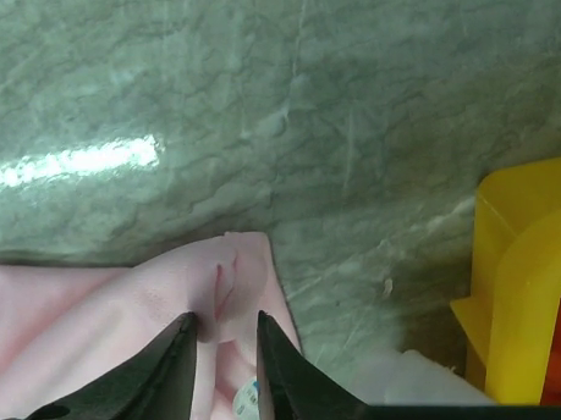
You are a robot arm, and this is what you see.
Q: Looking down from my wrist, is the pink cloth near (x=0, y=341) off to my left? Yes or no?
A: yes
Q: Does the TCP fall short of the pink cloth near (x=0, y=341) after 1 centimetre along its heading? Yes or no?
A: yes
